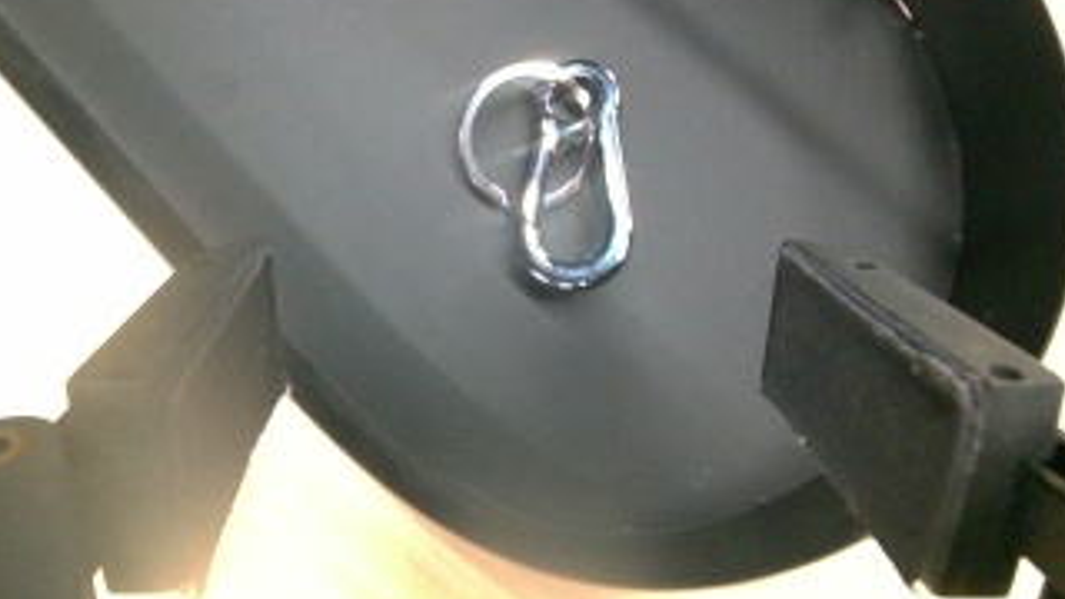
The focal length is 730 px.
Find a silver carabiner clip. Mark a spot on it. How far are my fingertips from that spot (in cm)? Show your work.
Where the fingertips would meet: pixel (515, 284), depth ≈ 11.2 cm
Silver carabiner clip: pixel (580, 84), depth ≈ 15.8 cm
Forward = object depth - fingertip depth = 15.8 - 11.2 = 4.6 cm
Right of the fingertips ≈ 1.8 cm
Down from the fingertips ≈ -4.1 cm
Straight-line distance = √(forward² + right² + down²) = √(4.6² + 1.8² + (-4.1)²) = 6.4 cm
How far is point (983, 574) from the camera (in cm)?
7.0
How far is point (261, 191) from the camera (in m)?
0.155
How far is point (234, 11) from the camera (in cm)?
16.0
